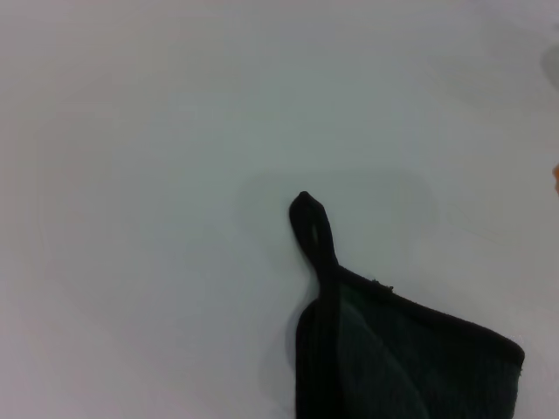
Prompt: is the rag at (402, 358) further away than 30 centimetres from cam
Return a boolean.
Response: False

Prompt: pixel (318, 283) or pixel (75, 37) nearer to camera
Response: The nearer one is pixel (318, 283).

Prompt: Report the depth value at pixel (181, 319). Round it.
Response: It's about 22 centimetres away.

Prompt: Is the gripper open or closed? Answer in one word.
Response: Unclear

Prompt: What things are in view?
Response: A dark cloth with a hanging loop lies on a pale, smooth surface, with a small orange thing and a grey patch partly visible at the right edge.

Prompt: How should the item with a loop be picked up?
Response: Pinch it by the loop sticking out at its corner and lift gently, since it is soft and will sag.

